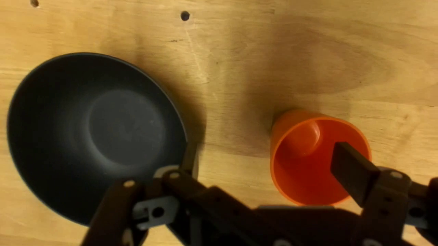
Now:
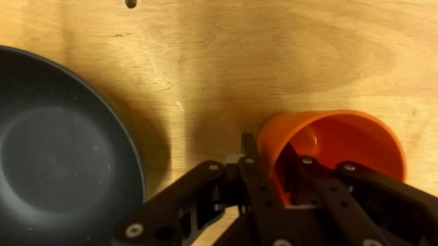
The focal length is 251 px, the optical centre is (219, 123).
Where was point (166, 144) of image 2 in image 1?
[202, 124]
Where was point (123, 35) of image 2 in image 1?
[177, 40]
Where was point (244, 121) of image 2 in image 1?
[263, 112]
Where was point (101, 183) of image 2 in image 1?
[154, 147]
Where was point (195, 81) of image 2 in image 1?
[228, 79]
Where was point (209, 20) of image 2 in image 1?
[242, 32]
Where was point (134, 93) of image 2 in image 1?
[182, 84]
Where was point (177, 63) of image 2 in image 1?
[215, 64]
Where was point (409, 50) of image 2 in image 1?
[408, 65]
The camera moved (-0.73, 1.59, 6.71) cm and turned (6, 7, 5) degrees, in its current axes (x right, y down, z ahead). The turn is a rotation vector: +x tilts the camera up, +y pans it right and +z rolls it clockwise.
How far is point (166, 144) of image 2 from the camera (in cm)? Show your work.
Match in image 1: (202, 124)
Lens distortion: small
Corrected for the turn = (202, 124) rotated by (-6, -7, -5) degrees = (172, 153)
Disparity in y = 153 - 144 = 9 px, too small to triangulate
Depth ≈ 21.7 cm
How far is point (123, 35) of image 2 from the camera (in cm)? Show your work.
Match in image 1: (177, 40)
Lens distortion: small
Corrected for the turn = (177, 40) rotated by (-6, -7, -5) degrees = (140, 72)
Disparity in y = 72 - 35 = 37 px
Pixels from centre = 72 - 123 = -51 px
Depth = (focal length × move down - pixels from centre × move ahead) / disparity = (251 × 1.59 - (-51) × 6.71) / 37 = (399.09 - (-342.21)) / 37 = 741.3 / 37 = 20.0 cm
